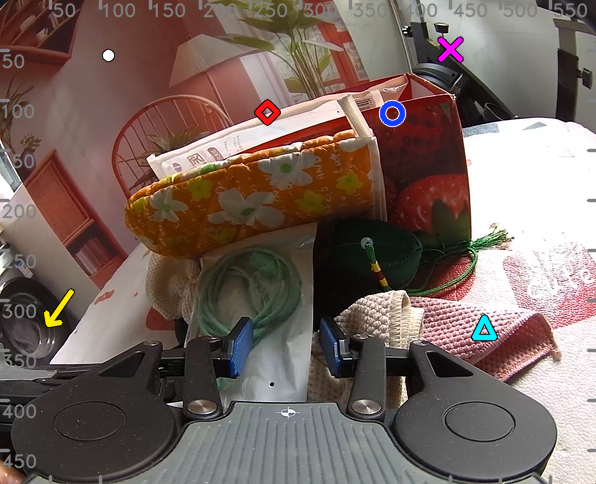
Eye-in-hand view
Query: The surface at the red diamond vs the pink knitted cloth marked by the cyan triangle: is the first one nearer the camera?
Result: nope
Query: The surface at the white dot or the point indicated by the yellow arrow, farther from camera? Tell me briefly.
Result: I think the point indicated by the yellow arrow.
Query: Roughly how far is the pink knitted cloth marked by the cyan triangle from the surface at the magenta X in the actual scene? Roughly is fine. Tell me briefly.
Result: Close to 1.08m.
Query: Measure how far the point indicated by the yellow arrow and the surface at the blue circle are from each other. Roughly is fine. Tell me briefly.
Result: That's roughly 1.62m.
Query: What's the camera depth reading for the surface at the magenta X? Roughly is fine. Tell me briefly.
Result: Approximately 0.65m.
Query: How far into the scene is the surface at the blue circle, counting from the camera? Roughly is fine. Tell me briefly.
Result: Maybe 0.16m.
